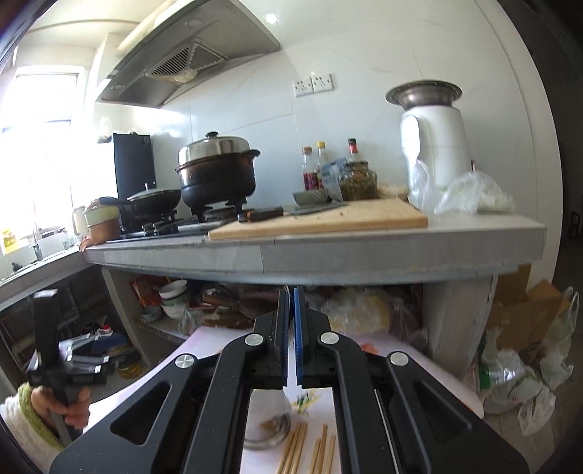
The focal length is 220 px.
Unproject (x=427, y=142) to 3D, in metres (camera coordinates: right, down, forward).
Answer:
(0.397, -0.283, 0.509)

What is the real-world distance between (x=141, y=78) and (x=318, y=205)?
110.7 centimetres

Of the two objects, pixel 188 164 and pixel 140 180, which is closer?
pixel 188 164

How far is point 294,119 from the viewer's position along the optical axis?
87.9 cm

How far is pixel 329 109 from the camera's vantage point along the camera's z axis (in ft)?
2.684

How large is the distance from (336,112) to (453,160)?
20.69 inches

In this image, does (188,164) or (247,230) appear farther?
(188,164)

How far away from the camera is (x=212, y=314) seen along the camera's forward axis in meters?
0.822

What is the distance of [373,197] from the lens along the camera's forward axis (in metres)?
0.667

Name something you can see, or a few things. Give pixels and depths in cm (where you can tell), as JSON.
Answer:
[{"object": "cutting board", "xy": [317, 219], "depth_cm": 43.3}, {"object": "grey counter", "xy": [328, 263], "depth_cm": 39.2}, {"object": "chopsticks", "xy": [321, 451]}, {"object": "white appliance", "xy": [434, 146], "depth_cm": 50.4}, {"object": "stove", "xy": [187, 228]}, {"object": "jar", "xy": [360, 182], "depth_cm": 64.7}]

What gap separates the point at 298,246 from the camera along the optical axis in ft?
1.323

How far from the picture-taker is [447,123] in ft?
1.523

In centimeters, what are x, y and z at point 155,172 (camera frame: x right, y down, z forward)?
(-88.2, -45.3, 124.3)

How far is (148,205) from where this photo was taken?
32.14 inches

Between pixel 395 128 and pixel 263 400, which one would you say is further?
pixel 395 128

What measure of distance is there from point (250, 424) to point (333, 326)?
40.1 cm

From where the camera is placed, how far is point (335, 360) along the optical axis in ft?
0.234

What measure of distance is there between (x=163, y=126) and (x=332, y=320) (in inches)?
56.55
